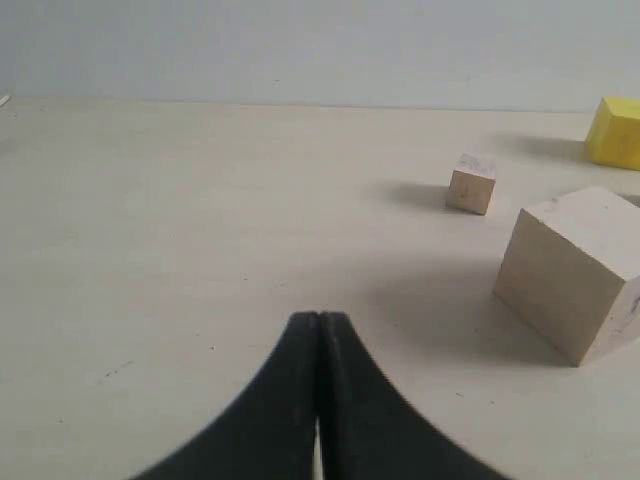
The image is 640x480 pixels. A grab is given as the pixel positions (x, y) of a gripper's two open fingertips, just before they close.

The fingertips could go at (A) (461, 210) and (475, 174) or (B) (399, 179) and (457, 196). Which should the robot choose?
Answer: A

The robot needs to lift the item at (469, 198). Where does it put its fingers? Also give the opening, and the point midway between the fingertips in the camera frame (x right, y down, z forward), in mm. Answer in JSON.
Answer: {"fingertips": [[440, 184], [501, 200]], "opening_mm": 60, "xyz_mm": [150, -25, 486]}

